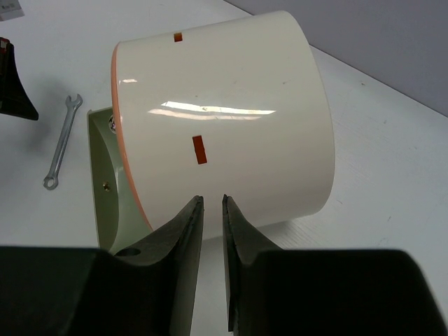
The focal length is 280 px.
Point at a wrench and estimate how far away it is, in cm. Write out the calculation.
Pixel: (61, 142)
Edges: (47, 189), (74, 100)
Span in pixels = √((74 - 47)² + (189 - 100)²) = 93 px
Real span ≈ 17.7 cm
Distance = focal length × real span / span in pixels = 280 × 17.7 / 93 = 53.3 cm
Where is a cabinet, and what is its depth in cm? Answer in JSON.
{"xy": [231, 119], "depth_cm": 21.5}
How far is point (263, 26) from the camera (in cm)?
23.9
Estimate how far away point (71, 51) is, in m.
0.570
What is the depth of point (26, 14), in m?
0.615
